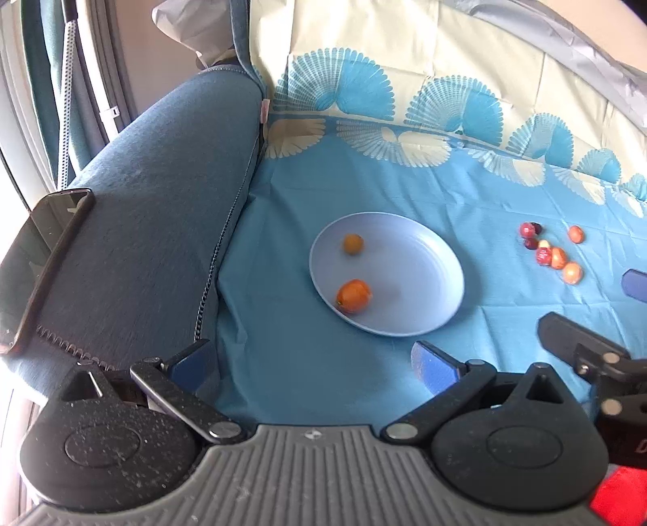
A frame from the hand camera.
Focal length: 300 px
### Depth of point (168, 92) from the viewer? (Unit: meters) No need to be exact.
0.74m.

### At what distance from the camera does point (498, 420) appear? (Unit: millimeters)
57mm.

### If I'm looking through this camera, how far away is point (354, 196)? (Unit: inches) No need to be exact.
19in.

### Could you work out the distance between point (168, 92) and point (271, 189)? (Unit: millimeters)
624mm.

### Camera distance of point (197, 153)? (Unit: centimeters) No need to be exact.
33cm.

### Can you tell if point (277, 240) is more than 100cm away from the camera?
No.

